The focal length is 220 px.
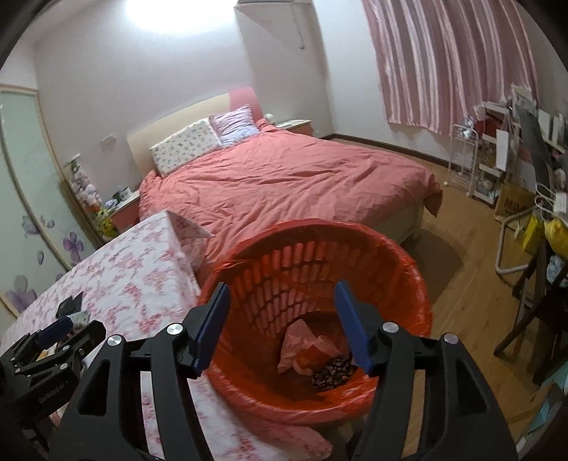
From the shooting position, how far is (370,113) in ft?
7.37

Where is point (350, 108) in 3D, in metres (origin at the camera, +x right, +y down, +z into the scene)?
(0.865, -1.615, 2.456)

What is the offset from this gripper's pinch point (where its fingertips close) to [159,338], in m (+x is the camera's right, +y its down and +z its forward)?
(-0.048, 0.003, -0.064)

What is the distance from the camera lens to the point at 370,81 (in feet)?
6.43

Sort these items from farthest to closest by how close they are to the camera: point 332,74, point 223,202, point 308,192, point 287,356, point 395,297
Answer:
point 332,74
point 223,202
point 308,192
point 287,356
point 395,297

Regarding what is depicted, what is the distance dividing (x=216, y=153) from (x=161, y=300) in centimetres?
189.5

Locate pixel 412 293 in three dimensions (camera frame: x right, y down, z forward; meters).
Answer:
(0.137, 0.066, 0.200)

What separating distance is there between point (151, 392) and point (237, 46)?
281.6cm

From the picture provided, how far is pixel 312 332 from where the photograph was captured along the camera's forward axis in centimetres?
41.3

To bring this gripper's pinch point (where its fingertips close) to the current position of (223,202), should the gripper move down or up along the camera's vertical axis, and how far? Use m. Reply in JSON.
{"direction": "up", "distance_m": 0.175}

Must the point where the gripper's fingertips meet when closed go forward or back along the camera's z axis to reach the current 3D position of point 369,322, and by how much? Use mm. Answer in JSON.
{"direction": "back", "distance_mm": 50}

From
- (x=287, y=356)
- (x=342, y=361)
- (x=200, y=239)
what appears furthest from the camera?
(x=200, y=239)

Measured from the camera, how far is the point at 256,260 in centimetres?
33.5

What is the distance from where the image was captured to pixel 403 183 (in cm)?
83.1

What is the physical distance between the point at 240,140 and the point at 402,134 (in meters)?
1.78

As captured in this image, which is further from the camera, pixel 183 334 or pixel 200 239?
pixel 200 239

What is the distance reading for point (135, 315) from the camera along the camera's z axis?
24.3 cm

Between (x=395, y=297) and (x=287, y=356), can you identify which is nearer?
(x=395, y=297)

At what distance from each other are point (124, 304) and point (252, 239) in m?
0.24

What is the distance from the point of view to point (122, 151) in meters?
1.69

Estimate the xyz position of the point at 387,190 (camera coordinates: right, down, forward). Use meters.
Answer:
(0.417, -0.165, 0.805)

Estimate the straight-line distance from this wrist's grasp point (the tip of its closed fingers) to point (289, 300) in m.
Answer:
0.29

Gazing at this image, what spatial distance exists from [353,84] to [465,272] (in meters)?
2.44

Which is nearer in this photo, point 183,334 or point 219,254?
point 183,334

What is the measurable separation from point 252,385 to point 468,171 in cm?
236.3

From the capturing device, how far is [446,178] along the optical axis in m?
1.58

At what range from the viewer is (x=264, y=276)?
353 millimetres
